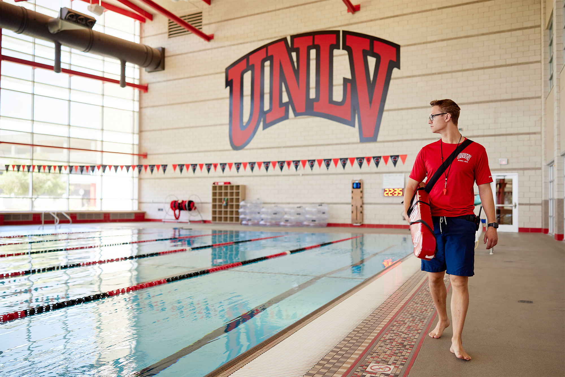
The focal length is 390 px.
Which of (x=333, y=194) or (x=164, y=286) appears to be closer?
(x=164, y=286)

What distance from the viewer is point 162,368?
222cm

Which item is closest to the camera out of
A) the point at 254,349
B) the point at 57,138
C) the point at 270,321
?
the point at 254,349

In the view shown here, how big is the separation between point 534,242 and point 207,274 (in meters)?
8.16

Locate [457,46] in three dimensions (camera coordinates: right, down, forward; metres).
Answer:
(6.06, -4.90, 13.50)

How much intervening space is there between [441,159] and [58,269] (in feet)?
17.6

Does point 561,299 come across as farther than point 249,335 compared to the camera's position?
Yes

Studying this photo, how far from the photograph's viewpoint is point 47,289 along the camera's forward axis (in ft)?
14.3

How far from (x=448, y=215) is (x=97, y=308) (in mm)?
3085

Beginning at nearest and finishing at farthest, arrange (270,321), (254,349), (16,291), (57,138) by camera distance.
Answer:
(254,349) → (270,321) → (16,291) → (57,138)

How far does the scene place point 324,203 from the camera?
15555 millimetres

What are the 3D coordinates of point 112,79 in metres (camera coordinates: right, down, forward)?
(-7.64, -4.90, 17.56)

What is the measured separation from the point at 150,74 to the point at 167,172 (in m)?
5.05

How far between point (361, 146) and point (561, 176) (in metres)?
6.59

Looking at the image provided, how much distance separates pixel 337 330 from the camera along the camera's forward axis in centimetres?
279

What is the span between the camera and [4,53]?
1573 centimetres

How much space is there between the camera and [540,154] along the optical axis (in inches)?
490

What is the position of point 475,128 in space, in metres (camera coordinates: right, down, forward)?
(6.53, -2.03, 13.16)

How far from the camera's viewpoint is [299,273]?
5.29m

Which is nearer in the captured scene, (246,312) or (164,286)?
(246,312)

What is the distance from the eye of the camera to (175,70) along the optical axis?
746 inches

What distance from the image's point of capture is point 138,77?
2003 cm

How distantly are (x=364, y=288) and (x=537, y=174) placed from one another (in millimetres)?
11100
